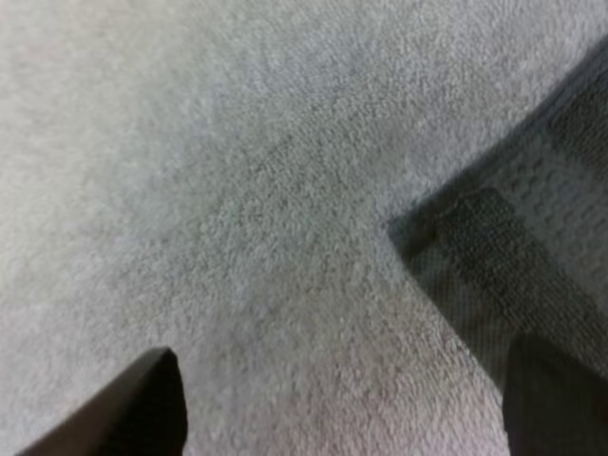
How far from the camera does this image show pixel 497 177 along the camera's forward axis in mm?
195

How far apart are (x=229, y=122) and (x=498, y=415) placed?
5.75 inches

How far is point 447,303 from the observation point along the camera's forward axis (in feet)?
0.66

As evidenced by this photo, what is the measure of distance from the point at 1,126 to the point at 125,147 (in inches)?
2.73

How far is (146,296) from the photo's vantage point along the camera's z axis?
0.796ft

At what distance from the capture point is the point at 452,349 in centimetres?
20.1

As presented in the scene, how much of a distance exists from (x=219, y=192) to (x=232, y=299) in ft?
0.14

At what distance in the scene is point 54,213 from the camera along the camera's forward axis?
0.26 m

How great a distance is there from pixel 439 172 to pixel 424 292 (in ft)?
0.14

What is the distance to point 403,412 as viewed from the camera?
0.21 m

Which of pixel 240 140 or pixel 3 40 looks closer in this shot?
pixel 240 140

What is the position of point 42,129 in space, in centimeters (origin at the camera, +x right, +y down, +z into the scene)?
(-12.2, -4.8, 25.9)

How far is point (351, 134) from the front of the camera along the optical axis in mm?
212

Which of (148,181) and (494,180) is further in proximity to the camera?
(148,181)

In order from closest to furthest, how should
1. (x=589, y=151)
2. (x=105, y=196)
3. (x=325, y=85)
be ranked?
(x=589, y=151), (x=325, y=85), (x=105, y=196)

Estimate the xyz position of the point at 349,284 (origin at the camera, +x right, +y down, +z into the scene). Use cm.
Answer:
(1.2, 1.7, 21.3)

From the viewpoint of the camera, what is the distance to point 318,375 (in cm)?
21.8

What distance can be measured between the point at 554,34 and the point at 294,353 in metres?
0.14

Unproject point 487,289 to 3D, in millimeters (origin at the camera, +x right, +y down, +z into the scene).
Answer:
(58, 17, 197)

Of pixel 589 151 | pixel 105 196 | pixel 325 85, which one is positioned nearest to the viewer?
pixel 589 151

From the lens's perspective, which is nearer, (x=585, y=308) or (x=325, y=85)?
(x=585, y=308)

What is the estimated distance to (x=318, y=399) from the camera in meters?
0.22

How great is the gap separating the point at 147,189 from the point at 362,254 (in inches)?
3.77
